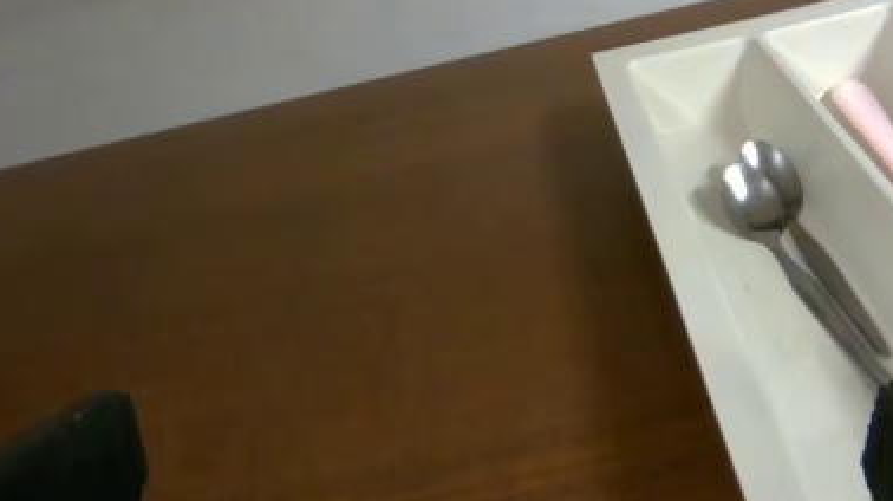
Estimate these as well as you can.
[request] For this image, determine the depth of the spoon located at (761, 157). (in mm)
[reply] Approx. 375 mm.
[request] The spoon located at (761, 157): left or right of the hand?
[reply] Right.
